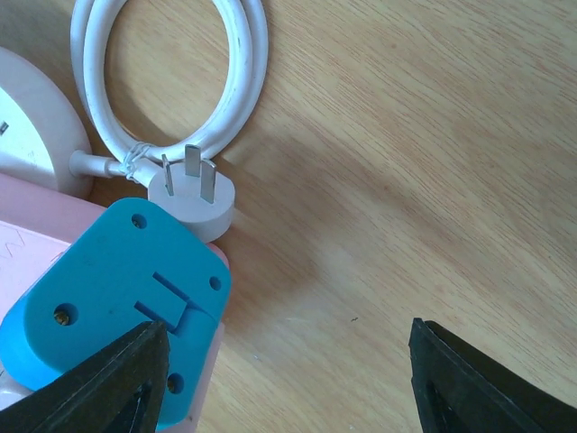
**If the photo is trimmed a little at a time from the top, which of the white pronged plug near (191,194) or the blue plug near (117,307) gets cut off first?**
the white pronged plug

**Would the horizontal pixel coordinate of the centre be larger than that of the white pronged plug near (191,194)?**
yes

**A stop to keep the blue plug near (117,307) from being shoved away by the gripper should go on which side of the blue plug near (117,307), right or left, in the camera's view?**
left

